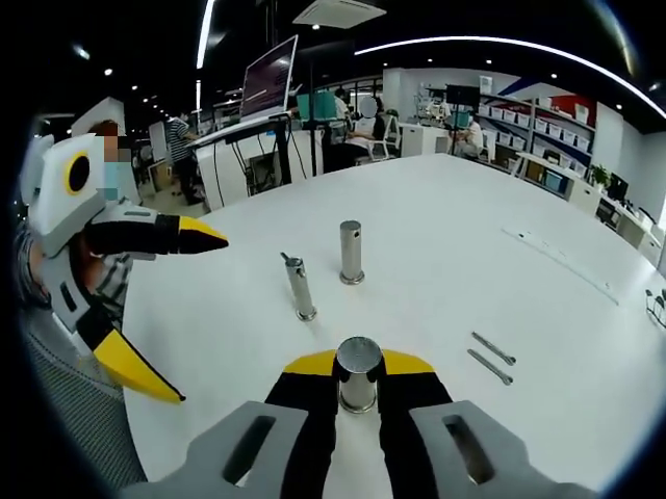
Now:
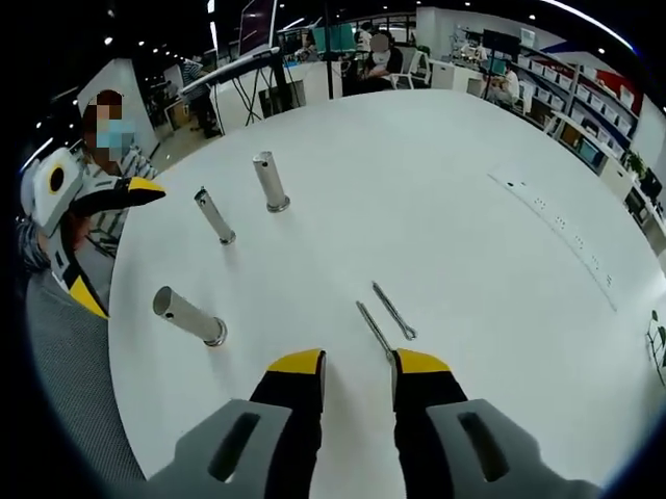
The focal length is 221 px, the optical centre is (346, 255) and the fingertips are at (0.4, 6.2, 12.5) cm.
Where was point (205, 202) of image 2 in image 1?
[299, 271]
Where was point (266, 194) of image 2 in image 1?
[344, 266]
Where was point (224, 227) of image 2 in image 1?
[308, 301]
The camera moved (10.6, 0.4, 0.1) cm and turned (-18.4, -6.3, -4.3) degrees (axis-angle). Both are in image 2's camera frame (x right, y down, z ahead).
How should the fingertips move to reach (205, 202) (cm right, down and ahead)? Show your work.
Match in image 1: (299, 271)
Lens distortion: too large to triangulate
Depth ≈ 15.7 cm
Right of the camera ≈ -12.0 cm
Down from the camera ≈ -4.5 cm
From the fingertips = (right, down, depth) − fingertips = (-12.0, -4.5, 15.7) − (0.4, 6.2, 12.5) = (-12.4, -10.7, 3.2) cm
Would closing now pinch that exact spot? no
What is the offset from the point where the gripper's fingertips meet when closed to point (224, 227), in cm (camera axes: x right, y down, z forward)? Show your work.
Match in image 1: (308, 301)
Lens distortion: too large to triangulate
Depth ≈ 18.8 cm
Right of the camera ≈ -11.7 cm
Down from the camera ≈ -2.7 cm
From the fingertips = (right, down, depth) − fingertips = (-11.7, -2.7, 18.8) − (0.4, 6.2, 12.5) = (-12.1, -8.9, 6.3) cm
Would closing now pinch that exact spot? no
